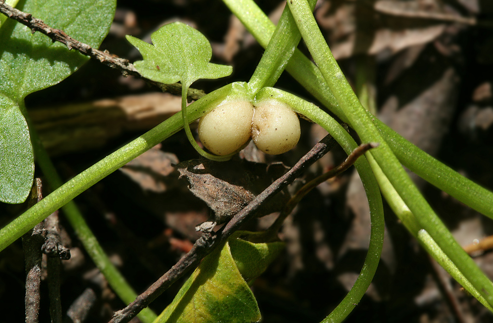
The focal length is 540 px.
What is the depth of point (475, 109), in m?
0.08
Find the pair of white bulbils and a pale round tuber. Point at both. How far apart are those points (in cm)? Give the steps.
Pair of white bulbils: at (250, 124), depth ≈ 5.6 cm
Pale round tuber: at (226, 127), depth ≈ 5.4 cm
Gap across the image ≈ 0.2 cm
Depth gap = 5.6 - 5.4 = 0.2 cm
Distance = sqrt(gap across the image^2 + depth gap^2) = sqrt(0.2^2 + 0.2^2) = 0.3 cm
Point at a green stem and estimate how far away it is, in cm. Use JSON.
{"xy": [189, 131], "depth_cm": 5.5}
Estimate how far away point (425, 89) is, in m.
0.08
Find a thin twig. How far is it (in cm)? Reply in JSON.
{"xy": [316, 183], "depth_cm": 5.9}
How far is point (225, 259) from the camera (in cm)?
5.5
